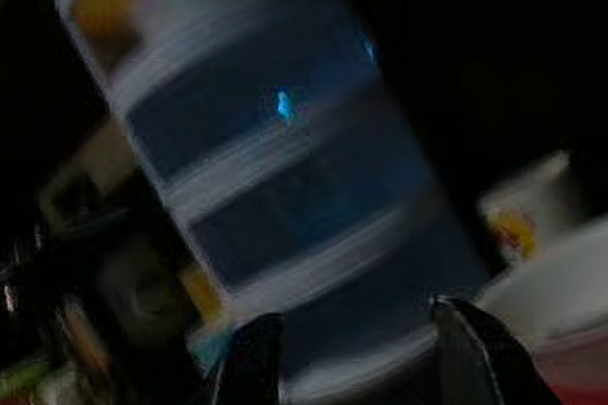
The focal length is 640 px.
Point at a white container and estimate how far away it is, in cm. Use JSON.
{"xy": [533, 205], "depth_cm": 50.5}
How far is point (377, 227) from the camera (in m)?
0.54
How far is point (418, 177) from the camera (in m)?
0.56
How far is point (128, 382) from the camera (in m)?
0.74
